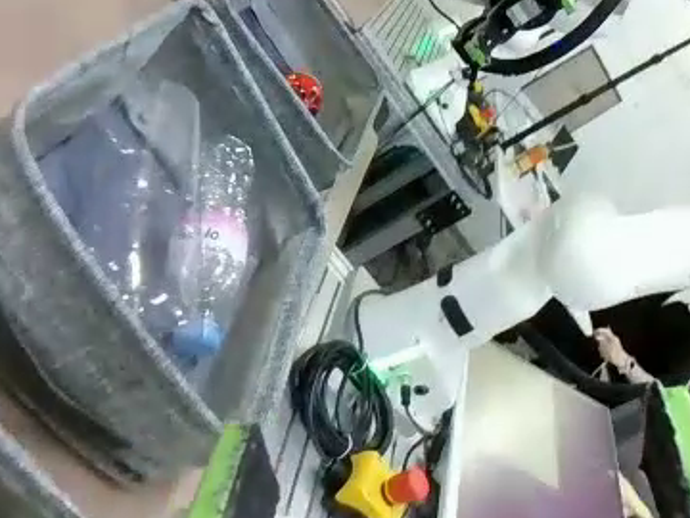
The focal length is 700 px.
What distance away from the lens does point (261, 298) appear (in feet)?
1.721

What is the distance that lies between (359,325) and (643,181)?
3032 millimetres

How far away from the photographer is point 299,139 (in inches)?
25.45

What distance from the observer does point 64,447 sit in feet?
1.194

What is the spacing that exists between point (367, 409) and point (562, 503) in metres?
0.387

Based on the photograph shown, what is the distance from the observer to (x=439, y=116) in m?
2.023

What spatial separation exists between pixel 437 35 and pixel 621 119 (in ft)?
4.393

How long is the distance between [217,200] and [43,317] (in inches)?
10.17

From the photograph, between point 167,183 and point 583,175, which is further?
point 583,175

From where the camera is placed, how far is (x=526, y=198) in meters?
2.396

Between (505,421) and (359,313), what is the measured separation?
31.8 cm

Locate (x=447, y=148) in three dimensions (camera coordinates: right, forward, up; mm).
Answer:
(299, 2008, 324)

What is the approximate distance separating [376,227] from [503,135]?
25.83 inches

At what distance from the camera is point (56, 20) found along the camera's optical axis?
51.3cm

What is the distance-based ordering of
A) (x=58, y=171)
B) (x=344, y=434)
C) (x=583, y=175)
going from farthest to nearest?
(x=583, y=175) > (x=344, y=434) > (x=58, y=171)

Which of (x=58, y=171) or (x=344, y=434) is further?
(x=344, y=434)

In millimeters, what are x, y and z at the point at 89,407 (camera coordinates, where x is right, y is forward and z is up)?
(-132, 336, -76)

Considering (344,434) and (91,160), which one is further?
(344,434)

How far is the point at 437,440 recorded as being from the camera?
0.991 m

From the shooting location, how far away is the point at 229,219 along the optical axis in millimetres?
538

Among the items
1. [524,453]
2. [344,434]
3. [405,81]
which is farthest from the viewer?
[405,81]

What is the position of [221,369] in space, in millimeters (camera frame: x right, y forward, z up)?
(-84, 462, -74)

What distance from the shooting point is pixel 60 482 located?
351 mm
